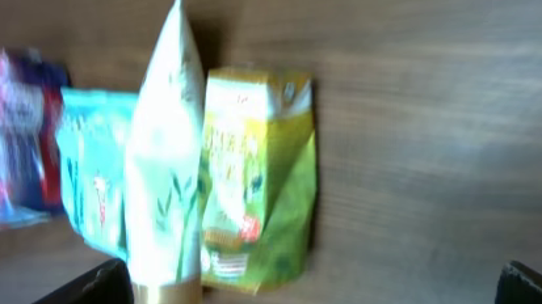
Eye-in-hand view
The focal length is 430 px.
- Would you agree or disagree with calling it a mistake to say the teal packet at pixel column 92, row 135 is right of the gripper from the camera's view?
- Agree.
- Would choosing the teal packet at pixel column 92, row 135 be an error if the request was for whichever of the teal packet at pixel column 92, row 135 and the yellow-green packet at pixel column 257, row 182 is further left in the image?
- No.
